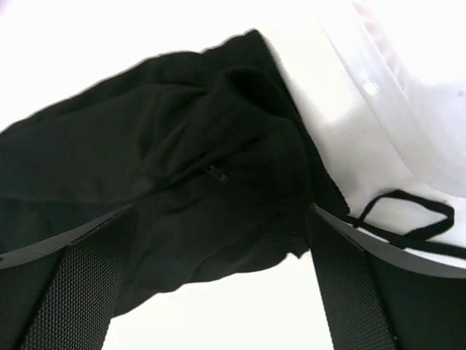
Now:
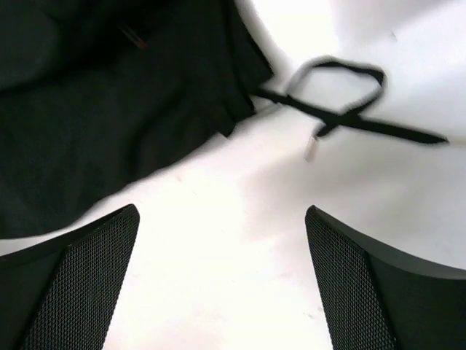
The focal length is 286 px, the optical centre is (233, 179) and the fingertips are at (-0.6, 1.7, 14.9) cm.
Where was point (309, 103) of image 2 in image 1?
[377, 225]
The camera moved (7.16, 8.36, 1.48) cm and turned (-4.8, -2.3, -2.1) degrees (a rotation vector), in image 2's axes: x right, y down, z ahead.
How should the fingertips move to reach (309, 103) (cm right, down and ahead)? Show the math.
In image 1: (377, 225)
Lens distortion: small
Corrected for the turn = (377, 225) rotated by (4.8, 2.3, 2.1) degrees = (389, 207)
Disparity in y = 207 − 103 = 104 px
Pixels from centre = 207 − 179 = 28 px
Depth = (focal length × move down − pixels from centre × move ahead) ÷ disparity = (286 × 8.36 − 28 × 1.48) ÷ 104 = (2390.96 − 41.44) ÷ 104 = 2349.52 ÷ 104 = 22.6 cm
Right of the camera = (x − centre x) × depth ÷ focal length = (309 − 233) × 22.6 ÷ 286 = 6.0 cm
Down from the camera = (y − centre y) × depth ÷ focal length = (103 − 179) × 22.6 ÷ 286 = -6.0 cm
From the fingertips = (right, down, depth) − fingertips = (6.0, -6.0, 22.6) − (-0.6, 1.7, 14.9) = (6.6, -7.7, 7.7) cm
Would the fingertips close on that exact spot? no
